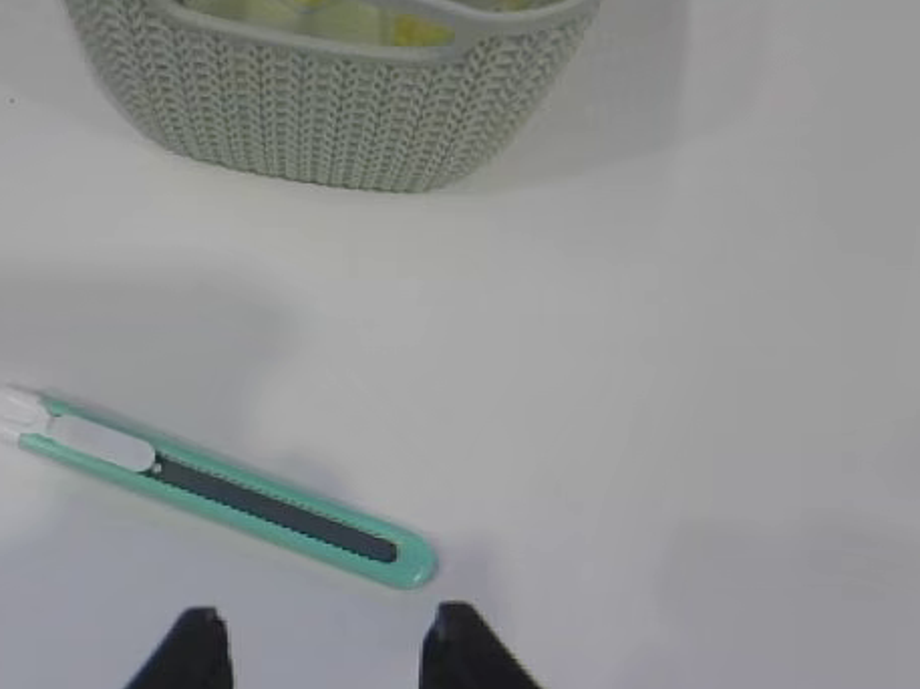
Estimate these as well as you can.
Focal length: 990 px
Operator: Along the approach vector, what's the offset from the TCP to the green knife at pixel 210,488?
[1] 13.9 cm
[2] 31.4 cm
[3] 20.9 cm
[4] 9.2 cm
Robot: 1
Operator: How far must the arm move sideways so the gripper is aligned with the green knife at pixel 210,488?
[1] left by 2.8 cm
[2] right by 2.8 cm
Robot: 1
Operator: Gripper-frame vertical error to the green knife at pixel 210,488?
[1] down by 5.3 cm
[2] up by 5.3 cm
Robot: 1
